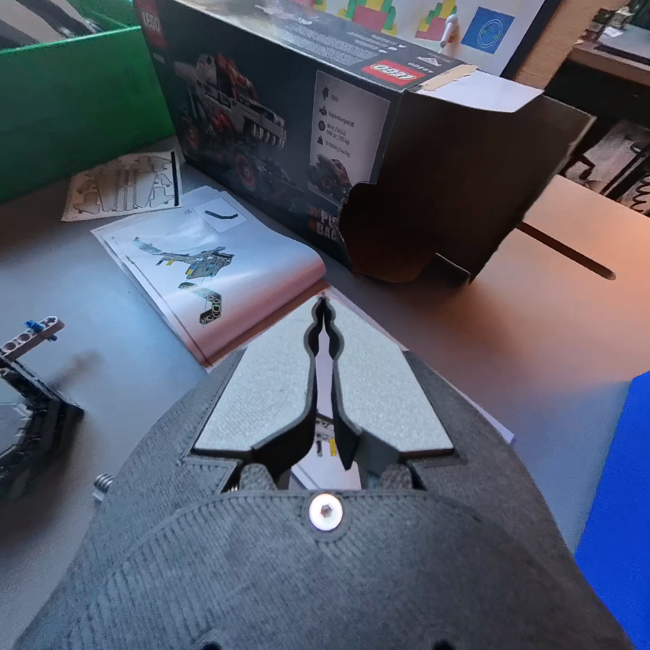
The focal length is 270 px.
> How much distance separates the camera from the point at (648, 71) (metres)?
0.893 m
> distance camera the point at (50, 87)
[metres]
0.245 m
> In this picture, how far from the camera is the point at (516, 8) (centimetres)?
21.6 cm
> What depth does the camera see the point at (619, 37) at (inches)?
42.6 in
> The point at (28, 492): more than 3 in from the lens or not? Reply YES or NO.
YES
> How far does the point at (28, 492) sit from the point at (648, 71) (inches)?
67.0 in
